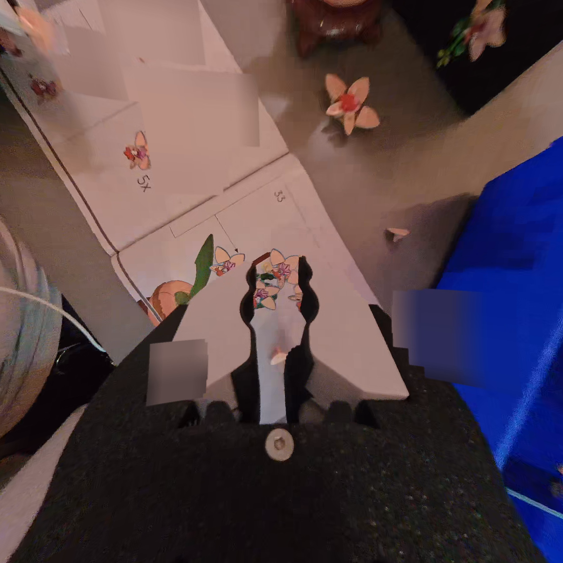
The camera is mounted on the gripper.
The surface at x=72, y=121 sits 19.7 cm from the camera.
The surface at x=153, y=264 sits 20.0 cm from the camera.
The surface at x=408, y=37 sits 21.0 cm from the camera.
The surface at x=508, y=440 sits 10.0 cm from the camera.
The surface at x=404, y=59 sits 21.0 cm from the camera.
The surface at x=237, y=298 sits 9.7 cm from the camera.
